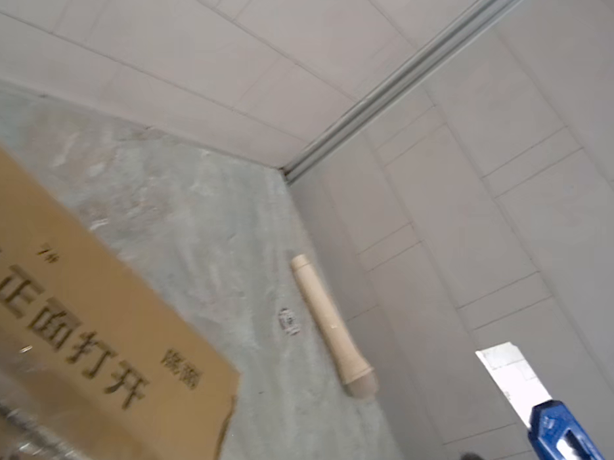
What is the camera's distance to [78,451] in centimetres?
18.5

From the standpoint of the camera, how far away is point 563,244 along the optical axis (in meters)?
0.714

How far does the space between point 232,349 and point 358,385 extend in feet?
0.780

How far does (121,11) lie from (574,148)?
659mm

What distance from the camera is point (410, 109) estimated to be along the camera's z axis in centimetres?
85.1

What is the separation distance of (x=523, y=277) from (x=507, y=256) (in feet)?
0.117

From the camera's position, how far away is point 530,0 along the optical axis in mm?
750

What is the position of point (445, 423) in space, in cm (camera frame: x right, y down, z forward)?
(22.5, 30.5, 78.8)

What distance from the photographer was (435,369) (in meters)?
0.804

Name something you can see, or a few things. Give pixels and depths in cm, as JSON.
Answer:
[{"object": "wooden pin", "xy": [331, 332], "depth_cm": 73.0}]

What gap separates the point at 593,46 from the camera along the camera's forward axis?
703 mm

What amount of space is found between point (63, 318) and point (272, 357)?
1.427 ft

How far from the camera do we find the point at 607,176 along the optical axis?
68.8cm

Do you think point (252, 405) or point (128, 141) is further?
point (128, 141)

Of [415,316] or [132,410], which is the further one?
[415,316]

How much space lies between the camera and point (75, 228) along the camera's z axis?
9.48 inches

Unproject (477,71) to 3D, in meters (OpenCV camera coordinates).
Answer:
(0.278, -0.247, 0.790)

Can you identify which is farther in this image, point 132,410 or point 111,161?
point 111,161
